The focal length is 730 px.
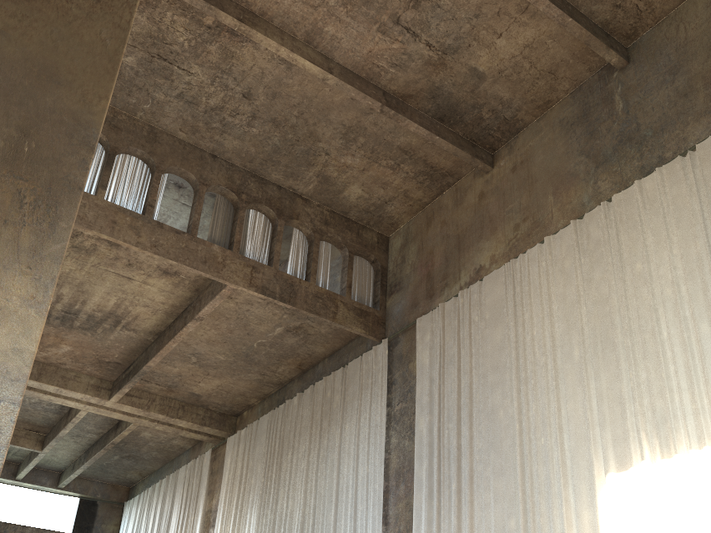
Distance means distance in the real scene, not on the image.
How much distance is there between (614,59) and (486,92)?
224 cm

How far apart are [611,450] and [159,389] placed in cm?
1345

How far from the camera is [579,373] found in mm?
10400

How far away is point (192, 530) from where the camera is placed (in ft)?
67.0

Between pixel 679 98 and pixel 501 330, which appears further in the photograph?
pixel 501 330

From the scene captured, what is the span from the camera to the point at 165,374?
742 inches

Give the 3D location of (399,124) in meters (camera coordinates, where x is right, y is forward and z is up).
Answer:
(0.84, 14.25, 2.66)

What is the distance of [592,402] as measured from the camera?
9999 millimetres

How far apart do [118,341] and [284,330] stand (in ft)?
13.5

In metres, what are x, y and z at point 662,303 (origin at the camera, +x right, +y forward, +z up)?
(4.10, 9.69, -0.49)

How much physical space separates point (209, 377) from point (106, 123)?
7.33 m

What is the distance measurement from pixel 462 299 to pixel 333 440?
177 inches

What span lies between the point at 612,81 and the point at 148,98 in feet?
27.1

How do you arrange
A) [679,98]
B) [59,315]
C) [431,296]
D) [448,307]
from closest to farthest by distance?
1. [679,98]
2. [448,307]
3. [431,296]
4. [59,315]

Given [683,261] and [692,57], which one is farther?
[692,57]

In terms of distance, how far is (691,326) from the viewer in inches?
360

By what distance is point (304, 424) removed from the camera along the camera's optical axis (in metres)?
17.0

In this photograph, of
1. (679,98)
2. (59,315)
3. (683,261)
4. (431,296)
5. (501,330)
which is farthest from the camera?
(59,315)

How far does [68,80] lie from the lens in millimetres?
5495

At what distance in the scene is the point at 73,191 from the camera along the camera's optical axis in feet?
16.7

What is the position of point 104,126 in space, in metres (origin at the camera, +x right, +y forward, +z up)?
(-4.61, 14.02, 2.55)

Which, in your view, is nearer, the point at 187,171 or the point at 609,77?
the point at 609,77

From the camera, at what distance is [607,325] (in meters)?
10.3
